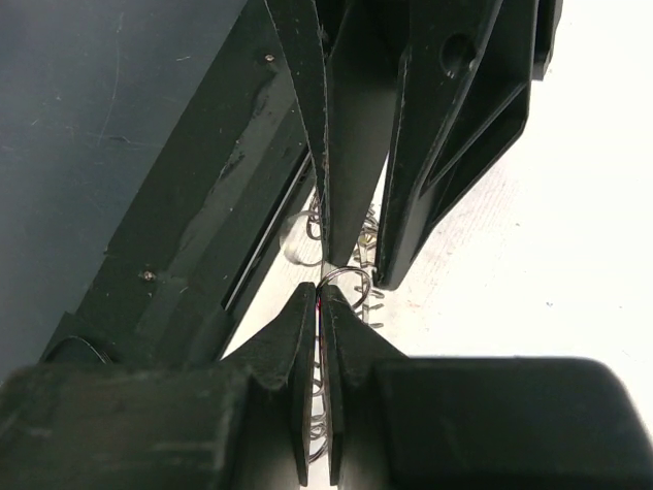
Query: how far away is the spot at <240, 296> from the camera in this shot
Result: 36.8 cm
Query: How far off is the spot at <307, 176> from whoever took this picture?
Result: 37.8 cm
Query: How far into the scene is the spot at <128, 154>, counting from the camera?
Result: 40.9 cm
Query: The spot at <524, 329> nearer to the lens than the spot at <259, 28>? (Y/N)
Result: Y
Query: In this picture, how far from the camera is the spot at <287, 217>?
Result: 37.4 cm
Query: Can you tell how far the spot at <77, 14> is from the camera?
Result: 45.2 cm
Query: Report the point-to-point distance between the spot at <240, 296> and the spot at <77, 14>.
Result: 37.8 cm
